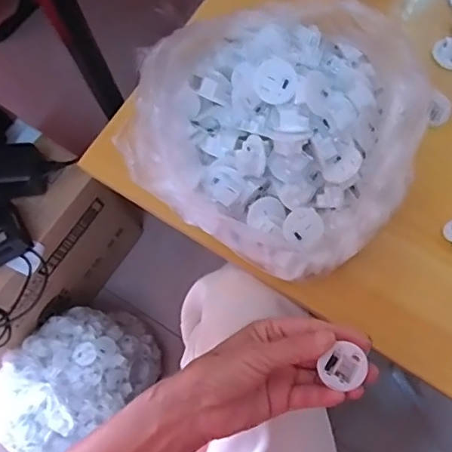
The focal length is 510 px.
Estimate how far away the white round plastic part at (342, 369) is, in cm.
34.7
